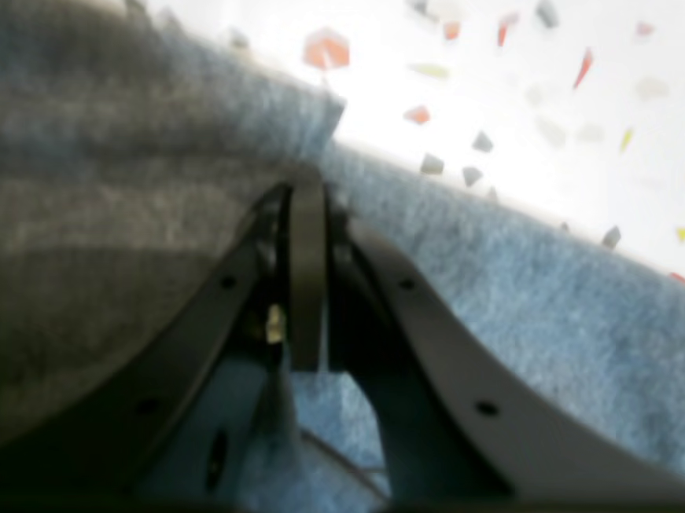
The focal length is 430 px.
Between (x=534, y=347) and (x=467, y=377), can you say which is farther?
(x=534, y=347)

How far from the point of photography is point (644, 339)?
150 mm

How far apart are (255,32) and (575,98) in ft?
0.346

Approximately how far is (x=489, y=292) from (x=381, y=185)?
0.048 metres

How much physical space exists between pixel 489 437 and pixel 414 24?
0.379 ft

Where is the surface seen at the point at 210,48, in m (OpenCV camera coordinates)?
(-0.035, -0.054, 0.109)

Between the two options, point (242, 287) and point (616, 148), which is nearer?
point (242, 287)

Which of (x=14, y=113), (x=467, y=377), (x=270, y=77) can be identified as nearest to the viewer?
(x=467, y=377)

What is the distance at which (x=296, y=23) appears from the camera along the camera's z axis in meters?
0.116

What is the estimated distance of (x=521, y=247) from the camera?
0.142 metres

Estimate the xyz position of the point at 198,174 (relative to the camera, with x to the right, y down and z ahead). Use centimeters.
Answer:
(-3.7, -2.1, 10.7)

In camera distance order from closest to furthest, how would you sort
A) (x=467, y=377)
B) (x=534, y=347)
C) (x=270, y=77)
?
(x=467, y=377)
(x=270, y=77)
(x=534, y=347)

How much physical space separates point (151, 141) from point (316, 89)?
4.7cm

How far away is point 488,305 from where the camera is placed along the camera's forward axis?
0.138m

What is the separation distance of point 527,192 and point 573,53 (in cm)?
4.8

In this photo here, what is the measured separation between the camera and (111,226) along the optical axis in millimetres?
101

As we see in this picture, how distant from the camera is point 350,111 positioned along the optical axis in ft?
0.405

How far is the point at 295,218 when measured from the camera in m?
0.098

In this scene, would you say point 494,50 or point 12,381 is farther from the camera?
point 494,50

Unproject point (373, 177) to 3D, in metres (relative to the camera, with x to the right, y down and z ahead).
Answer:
(0.009, -0.023, 0.127)

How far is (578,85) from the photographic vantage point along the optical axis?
146 mm

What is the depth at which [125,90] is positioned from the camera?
0.099 metres
